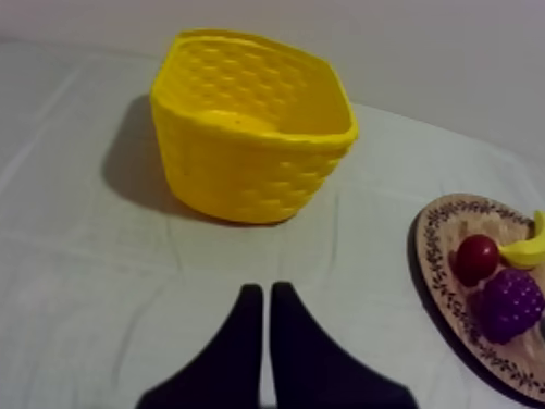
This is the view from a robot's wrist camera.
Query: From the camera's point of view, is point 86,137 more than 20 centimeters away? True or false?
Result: True.
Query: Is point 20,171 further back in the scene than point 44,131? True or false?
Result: False.
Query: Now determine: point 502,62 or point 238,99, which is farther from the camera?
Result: Point 502,62.
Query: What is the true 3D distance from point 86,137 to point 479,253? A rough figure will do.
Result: Around 46 centimeters.
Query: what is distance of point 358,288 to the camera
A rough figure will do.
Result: Around 39 centimeters.
